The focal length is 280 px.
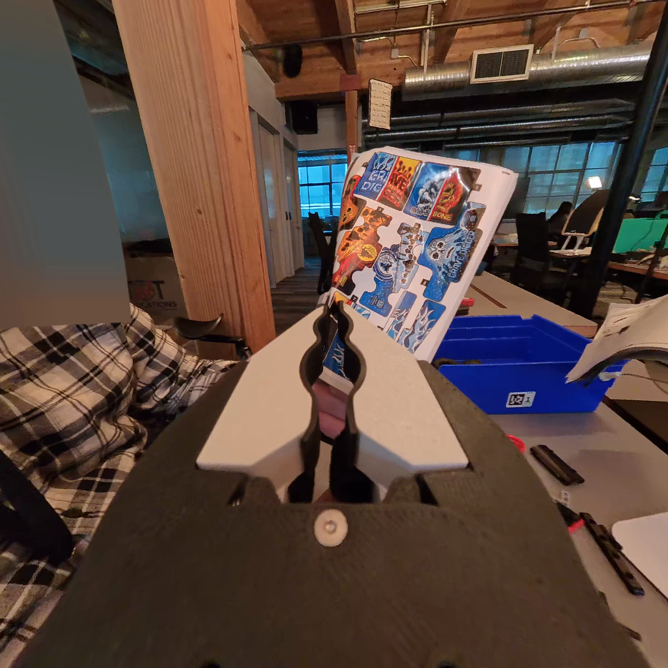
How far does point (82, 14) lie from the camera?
5.423ft

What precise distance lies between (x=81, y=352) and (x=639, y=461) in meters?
0.671

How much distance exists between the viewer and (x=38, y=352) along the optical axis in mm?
243

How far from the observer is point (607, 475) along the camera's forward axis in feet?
1.147

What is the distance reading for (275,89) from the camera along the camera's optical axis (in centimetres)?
450.2

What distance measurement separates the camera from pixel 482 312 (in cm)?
83.8

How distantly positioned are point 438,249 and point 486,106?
627.0 cm

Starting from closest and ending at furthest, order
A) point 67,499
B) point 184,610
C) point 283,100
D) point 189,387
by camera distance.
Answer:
point 184,610 < point 67,499 < point 189,387 < point 283,100

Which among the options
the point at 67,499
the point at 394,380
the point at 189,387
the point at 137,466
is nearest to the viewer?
the point at 137,466

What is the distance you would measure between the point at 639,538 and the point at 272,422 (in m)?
0.421

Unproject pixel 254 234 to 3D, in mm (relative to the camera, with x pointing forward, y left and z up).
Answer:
(729, 206, 259)

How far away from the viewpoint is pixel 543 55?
137.87 inches

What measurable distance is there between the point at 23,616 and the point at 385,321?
0.306 metres

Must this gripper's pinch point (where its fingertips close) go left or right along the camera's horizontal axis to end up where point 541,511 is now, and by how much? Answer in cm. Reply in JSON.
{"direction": "right", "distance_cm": 4.1}

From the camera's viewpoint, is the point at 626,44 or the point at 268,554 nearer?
the point at 268,554

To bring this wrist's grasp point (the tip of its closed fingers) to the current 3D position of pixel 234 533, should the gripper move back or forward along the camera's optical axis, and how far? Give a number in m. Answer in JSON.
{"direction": "back", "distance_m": 0.104}

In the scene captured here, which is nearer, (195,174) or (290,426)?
(290,426)

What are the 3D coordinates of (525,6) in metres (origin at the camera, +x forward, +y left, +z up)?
(3.311, -2.267, 3.874)

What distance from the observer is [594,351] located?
332mm

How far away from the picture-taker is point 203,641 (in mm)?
38

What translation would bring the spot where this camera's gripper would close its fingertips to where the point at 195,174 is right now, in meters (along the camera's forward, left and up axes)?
(0.452, 0.300, 0.328)

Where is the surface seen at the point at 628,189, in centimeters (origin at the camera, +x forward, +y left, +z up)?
(79.0, -82.9, 40.6)

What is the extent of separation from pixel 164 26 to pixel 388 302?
0.737m

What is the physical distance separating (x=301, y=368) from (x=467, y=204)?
12.5 centimetres

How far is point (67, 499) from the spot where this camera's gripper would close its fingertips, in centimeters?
28.7

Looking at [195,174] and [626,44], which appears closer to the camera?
[195,174]

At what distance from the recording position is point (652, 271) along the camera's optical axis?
1.672 meters
